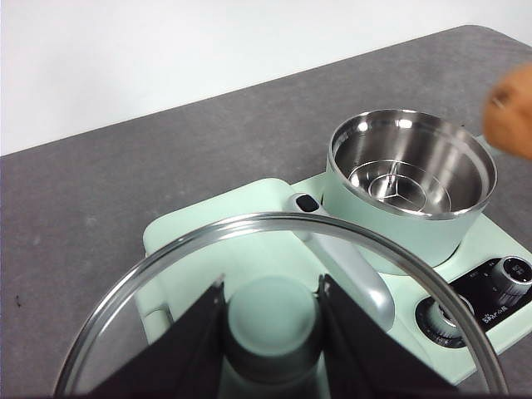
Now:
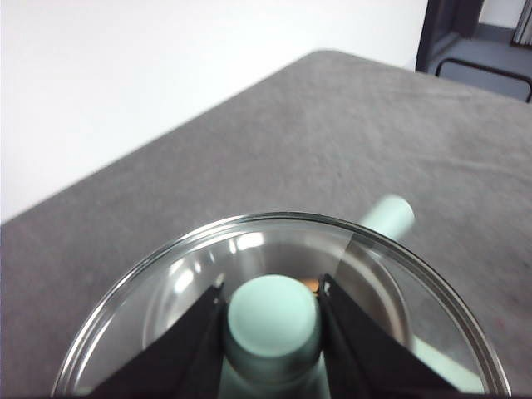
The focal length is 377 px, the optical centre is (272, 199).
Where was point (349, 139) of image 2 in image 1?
[479, 101]
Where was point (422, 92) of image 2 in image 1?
out of view
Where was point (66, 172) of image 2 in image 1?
[251, 75]
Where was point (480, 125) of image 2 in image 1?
out of view
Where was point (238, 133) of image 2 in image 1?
[382, 76]
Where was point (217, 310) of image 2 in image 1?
on the gripper
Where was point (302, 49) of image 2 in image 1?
[457, 20]
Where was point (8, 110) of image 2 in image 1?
[234, 17]
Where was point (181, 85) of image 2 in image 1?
[348, 27]
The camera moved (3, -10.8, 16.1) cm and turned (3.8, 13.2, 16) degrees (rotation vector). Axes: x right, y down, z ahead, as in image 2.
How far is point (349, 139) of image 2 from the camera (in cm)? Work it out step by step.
Match in image 1: (479, 101)
Lens distortion: small
With the camera's turn undone = (479, 101) rotated by (-3.8, -13.2, -16) degrees = (348, 98)
Parallax in y = 98 - 139 = -41 px
Pixels from centre = 98 - 199 = -101 px
Depth = (focal length * move down - pixels from centre * move ahead) / parallax = (377 * (-10.8) - (-101) * 16.1) / (-41) = (-4071.6 - (-1626.1)) / (-41) = -2445.5 / (-41) = 59.6 cm
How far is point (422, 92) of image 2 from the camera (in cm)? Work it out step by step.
Match in image 1: out of view, so can't triangulate
Estimated depth ~ 70.9 cm
